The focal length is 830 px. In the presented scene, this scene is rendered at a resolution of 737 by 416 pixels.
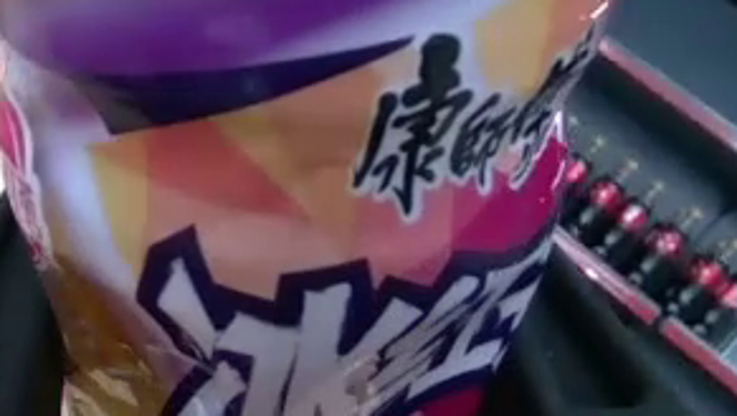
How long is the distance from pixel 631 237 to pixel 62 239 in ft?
6.977

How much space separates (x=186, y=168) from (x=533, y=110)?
0.029 metres

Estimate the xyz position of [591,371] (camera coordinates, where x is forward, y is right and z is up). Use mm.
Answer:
(94, 22, -17)

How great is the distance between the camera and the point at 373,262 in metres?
0.073

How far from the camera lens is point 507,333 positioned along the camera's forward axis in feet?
0.295

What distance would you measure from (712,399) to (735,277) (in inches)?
11.08

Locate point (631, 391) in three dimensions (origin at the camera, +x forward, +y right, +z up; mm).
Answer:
(90, 25, -18)

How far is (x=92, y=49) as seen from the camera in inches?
2.35

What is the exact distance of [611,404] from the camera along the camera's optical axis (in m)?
0.090

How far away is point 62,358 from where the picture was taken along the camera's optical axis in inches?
3.62

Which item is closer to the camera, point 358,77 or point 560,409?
point 358,77

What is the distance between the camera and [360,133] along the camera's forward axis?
2.57 inches

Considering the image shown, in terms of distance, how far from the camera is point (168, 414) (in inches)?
3.20

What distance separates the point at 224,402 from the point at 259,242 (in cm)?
2.0

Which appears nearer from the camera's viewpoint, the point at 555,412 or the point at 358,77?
the point at 358,77

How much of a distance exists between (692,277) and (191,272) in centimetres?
213.9

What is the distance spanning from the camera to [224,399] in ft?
0.259

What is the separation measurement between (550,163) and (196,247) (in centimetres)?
3.3

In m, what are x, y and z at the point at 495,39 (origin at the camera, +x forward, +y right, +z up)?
(0.066, 0.009, 0.013)

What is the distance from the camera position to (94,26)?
0.192 ft
